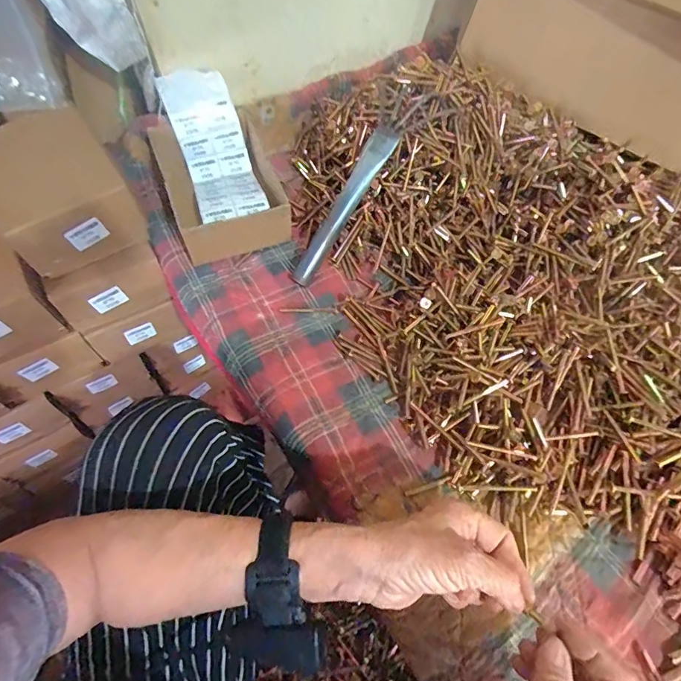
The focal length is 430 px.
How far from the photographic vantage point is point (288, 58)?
63.1 cm

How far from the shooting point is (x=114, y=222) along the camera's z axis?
1.611ft

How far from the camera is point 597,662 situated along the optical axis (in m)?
0.256

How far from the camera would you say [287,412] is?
44.1 centimetres

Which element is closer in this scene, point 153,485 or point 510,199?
point 153,485

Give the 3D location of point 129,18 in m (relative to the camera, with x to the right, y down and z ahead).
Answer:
(-0.222, -0.339, 0.445)

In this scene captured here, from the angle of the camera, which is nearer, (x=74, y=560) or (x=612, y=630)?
(x=74, y=560)

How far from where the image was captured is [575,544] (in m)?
0.383

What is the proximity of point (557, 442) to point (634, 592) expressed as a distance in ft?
0.439

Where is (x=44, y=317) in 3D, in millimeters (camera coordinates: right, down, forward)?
(-352, -27, 508)

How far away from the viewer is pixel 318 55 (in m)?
0.659

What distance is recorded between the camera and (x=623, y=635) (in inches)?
13.49

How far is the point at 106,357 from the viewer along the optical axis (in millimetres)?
629

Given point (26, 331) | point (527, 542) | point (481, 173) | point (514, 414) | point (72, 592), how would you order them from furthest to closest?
point (481, 173) > point (26, 331) > point (514, 414) > point (527, 542) > point (72, 592)

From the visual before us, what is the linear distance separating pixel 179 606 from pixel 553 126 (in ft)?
2.269

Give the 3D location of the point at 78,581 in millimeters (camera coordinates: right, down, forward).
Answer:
(-163, 150, 268)

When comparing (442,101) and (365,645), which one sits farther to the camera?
(365,645)

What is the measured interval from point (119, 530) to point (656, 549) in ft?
1.427

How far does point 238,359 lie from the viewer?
1.589 feet

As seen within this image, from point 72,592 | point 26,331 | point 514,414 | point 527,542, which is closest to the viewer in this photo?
point 72,592

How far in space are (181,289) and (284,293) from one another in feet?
0.423

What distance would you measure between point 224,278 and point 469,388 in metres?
0.320

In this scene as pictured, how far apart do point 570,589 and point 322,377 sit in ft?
0.966
